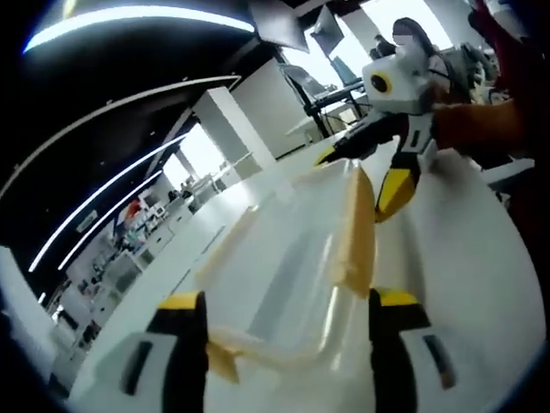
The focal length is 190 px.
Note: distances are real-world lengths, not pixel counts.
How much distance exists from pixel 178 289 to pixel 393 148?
566mm

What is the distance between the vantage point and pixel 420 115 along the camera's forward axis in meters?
0.141

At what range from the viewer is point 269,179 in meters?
0.721

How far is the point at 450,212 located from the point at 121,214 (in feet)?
24.782

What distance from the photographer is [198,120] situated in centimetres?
489.9

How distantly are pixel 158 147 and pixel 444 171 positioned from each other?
6.209m

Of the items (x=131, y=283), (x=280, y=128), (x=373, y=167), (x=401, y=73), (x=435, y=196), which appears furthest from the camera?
(x=280, y=128)

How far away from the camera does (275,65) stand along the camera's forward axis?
3896 millimetres

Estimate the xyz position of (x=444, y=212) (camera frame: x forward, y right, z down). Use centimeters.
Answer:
(14.1, 17.6, 0.8)

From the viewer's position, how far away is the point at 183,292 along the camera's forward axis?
352 mm

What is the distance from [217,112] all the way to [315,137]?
2.636m

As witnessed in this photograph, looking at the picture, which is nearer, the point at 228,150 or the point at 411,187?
the point at 411,187

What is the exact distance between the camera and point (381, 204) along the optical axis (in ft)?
0.457

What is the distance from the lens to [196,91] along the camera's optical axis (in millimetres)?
3589

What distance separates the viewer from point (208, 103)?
3.870 m

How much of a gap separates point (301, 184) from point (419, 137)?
14.8 cm

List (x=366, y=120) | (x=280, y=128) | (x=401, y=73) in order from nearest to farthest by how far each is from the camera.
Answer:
(x=401, y=73) → (x=366, y=120) → (x=280, y=128)

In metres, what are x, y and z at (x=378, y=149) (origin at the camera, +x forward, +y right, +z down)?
(0.368, 0.228, -0.127)

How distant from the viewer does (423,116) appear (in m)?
0.138

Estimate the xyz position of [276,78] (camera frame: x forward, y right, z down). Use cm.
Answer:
(409.2, -0.7, -322.3)

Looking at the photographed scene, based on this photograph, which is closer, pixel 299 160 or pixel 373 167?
pixel 373 167

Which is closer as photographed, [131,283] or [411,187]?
[411,187]

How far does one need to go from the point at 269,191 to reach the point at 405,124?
0.452 metres
